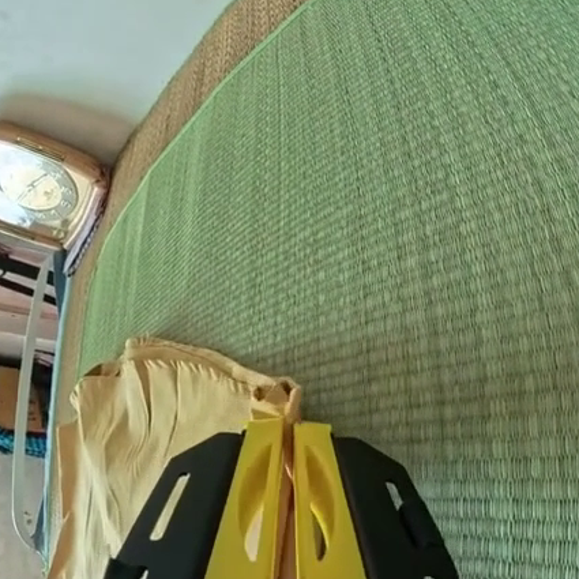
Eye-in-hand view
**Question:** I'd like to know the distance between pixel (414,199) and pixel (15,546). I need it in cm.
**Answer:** 366.7 centimeters

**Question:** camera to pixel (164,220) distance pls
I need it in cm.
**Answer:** 54.0 centimeters

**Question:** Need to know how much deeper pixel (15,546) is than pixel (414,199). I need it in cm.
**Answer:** 190.8 centimeters

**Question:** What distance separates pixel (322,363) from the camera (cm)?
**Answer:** 23.3 centimeters

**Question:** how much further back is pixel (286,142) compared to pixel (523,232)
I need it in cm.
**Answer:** 18.2 centimeters

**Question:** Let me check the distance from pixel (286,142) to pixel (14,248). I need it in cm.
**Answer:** 136.4 centimeters

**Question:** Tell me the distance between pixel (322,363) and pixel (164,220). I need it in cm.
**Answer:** 39.4 centimeters

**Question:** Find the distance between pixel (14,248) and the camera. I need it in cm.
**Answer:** 125.6 centimeters

